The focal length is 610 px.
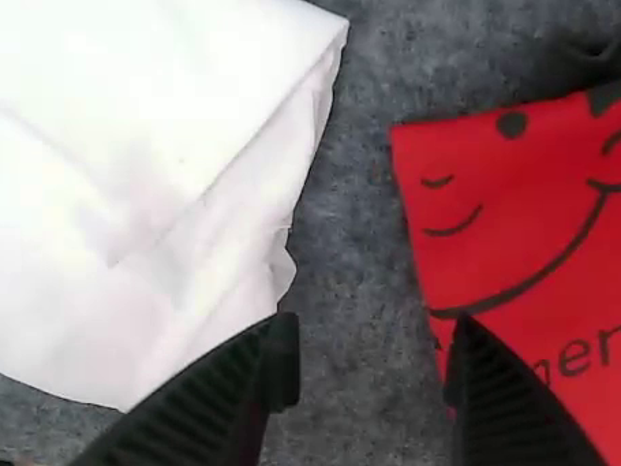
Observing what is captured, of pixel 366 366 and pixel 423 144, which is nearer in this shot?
pixel 423 144

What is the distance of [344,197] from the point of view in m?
0.190

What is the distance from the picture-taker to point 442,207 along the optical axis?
6.68 inches

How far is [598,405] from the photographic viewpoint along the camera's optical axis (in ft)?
0.590

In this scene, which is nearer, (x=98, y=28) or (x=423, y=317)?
(x=98, y=28)

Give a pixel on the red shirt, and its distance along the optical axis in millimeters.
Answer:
[599, 338], 176 millimeters

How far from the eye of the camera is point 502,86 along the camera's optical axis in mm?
182

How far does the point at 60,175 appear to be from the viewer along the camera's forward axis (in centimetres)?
18.1

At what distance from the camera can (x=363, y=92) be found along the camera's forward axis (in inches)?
7.13

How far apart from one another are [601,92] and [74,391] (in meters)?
0.178

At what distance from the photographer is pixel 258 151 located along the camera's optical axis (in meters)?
0.173

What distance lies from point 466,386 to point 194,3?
0.401ft

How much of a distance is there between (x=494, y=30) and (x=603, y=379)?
0.107 m

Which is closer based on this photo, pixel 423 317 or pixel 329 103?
pixel 329 103

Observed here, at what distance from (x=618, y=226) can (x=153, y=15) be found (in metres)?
0.139

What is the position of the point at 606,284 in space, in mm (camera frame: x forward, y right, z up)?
(170, 83, -15)

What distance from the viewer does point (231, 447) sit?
9.4cm

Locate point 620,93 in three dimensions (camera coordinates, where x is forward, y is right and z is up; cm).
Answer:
(15.6, 8.0, 3.6)
